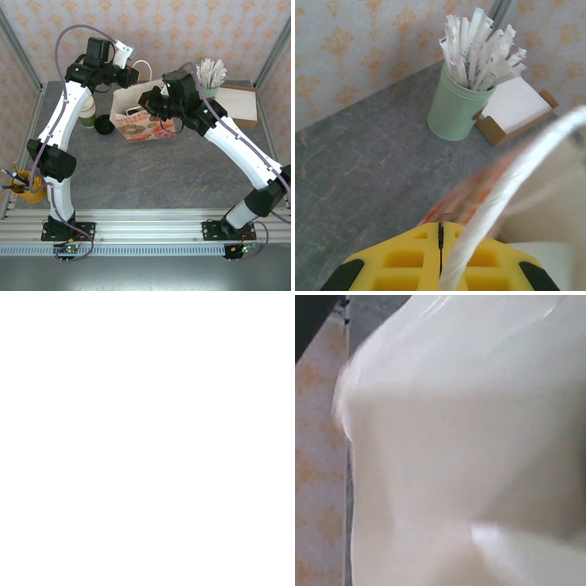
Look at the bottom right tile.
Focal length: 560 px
**Question:** Tell me the distance from the viewpoint to the spot at pixel (389, 403). Report lengths in mm. Leave out the unit.
**Answer:** 212

**Question:** Let me know the depth of the spot at pixel (311, 560). Report lengths in mm. Leave out the unit.
**Answer:** 746

**Question:** Tell me the distance from the viewpoint to the spot at pixel (358, 417). Report lengths in mm. Leave out the unit.
**Answer:** 207

**Question:** Looking at this photo, what's the depth of the spot at pixel (456, 297), in mm? Leave out the unit.
**Answer:** 201

